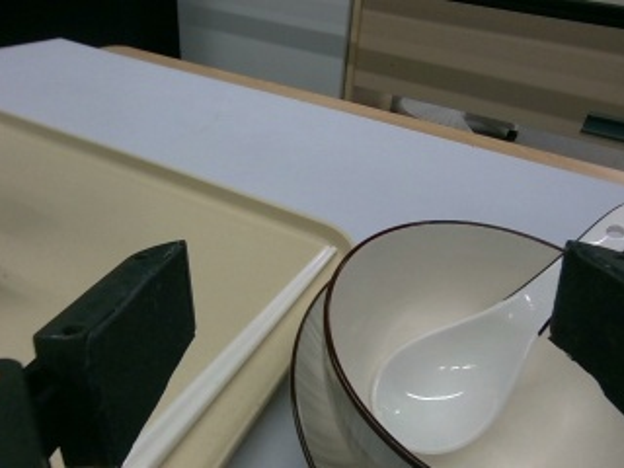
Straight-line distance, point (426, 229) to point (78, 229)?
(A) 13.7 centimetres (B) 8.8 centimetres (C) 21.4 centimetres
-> (C)
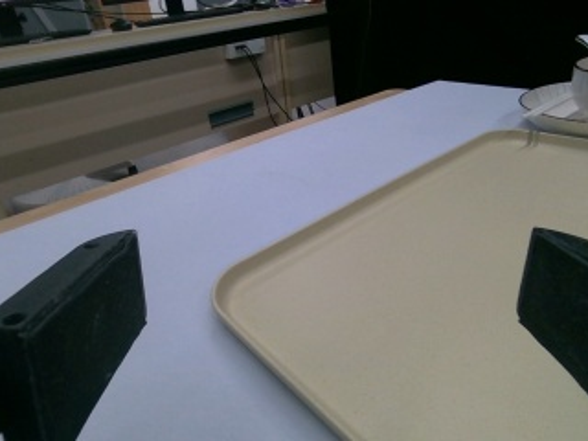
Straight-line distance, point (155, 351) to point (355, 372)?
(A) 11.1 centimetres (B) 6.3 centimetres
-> (A)
